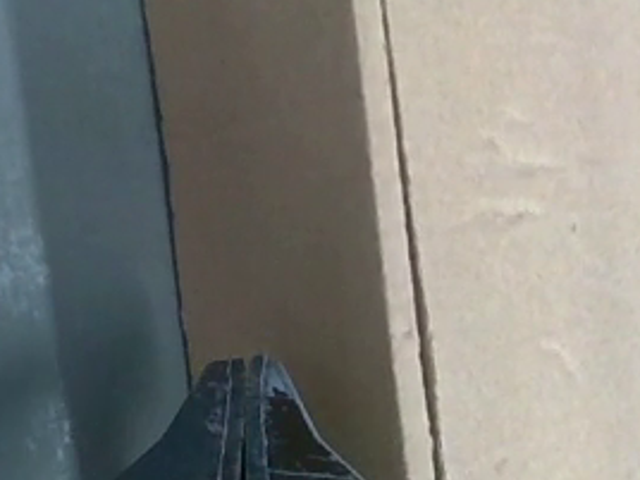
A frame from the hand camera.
**What's the depth of point (187, 282) in this frame (centimeters)? Digits only.**
17.5

**Estimate the true distance between point (247, 244) and point (132, 53). [centimeters] Digits only.**
4.9

**Could you estimate how far point (247, 244) is from the camera (centimeters)? Digits only.**
15.8

